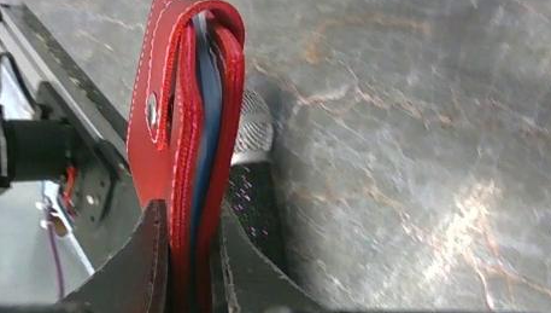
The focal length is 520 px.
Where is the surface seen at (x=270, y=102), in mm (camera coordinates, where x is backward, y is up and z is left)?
(-322, 33, 4)

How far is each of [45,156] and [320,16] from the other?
1.034ft

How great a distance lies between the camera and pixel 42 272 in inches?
22.86

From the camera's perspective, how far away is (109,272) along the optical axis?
89 millimetres

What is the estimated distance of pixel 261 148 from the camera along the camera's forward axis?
29.6 cm

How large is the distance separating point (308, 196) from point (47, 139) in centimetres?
29.8

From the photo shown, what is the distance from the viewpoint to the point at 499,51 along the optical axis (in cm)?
23.0

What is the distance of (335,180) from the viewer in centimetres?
29.0

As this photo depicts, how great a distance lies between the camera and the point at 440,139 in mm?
248

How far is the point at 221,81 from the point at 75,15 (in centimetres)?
46.1

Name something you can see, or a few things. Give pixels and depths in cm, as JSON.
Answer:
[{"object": "card holder", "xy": [189, 119], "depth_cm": 11.2}]

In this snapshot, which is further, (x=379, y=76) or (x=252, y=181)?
(x=252, y=181)

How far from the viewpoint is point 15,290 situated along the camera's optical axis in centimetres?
65.8

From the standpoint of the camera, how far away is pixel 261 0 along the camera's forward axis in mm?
325

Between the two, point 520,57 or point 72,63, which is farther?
point 72,63

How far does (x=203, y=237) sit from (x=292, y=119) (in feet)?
0.682

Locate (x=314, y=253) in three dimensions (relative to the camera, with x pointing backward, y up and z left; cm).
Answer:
(-30.1, -5.4, -2.1)

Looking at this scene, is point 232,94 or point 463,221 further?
point 463,221
